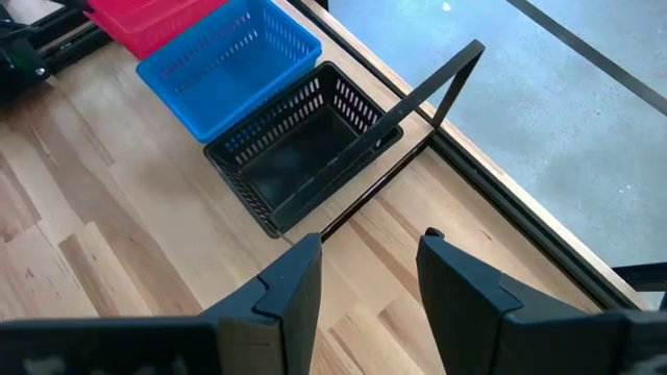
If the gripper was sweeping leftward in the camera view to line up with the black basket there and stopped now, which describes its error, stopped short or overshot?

stopped short

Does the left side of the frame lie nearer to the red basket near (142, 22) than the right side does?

yes

